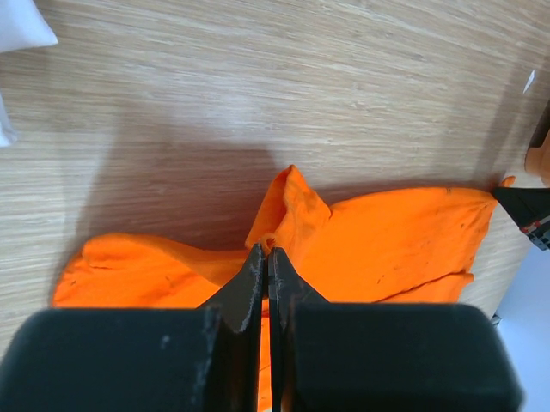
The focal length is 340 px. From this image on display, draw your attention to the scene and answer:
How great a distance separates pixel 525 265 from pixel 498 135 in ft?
1.477

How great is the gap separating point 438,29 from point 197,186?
0.272 m

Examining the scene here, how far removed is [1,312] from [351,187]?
0.309 meters

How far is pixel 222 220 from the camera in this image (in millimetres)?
288

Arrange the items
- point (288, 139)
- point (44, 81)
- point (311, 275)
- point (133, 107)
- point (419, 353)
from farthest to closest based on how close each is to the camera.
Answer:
point (311, 275) > point (288, 139) > point (133, 107) > point (44, 81) > point (419, 353)

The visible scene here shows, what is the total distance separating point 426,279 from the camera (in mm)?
522

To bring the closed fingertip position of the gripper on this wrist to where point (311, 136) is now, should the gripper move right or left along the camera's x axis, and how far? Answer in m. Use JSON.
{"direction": "right", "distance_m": 0.035}

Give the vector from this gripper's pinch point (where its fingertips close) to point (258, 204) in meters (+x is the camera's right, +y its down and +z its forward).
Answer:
(-0.012, -0.021, 0.151)

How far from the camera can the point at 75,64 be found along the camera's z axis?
19.2 centimetres

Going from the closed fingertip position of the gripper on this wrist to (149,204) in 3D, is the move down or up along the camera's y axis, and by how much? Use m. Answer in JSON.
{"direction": "up", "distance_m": 0.021}

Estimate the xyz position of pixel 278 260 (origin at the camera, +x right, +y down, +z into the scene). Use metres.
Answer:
(0.001, 0.018, 0.118)

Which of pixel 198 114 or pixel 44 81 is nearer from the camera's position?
pixel 44 81

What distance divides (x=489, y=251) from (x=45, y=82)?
686 mm

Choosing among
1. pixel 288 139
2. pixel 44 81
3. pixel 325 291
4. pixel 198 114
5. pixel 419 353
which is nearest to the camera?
pixel 419 353

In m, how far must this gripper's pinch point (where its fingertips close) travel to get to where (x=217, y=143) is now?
0.132

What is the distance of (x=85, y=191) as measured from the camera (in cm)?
22.4

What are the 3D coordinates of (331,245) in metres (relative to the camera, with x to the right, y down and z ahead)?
(0.061, 0.041, 0.369)

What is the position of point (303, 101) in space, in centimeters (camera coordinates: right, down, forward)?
(2.3, -8.8, 27.9)

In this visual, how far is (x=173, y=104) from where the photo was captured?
0.748 ft

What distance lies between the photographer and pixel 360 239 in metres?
0.391

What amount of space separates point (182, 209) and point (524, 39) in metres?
0.438

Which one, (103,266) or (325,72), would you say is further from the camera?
(325,72)

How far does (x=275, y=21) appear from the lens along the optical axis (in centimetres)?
23.8

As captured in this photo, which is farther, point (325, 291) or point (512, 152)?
point (512, 152)

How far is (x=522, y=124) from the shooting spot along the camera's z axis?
18.68 inches

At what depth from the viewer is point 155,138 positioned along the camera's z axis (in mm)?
232

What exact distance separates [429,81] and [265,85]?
0.625ft
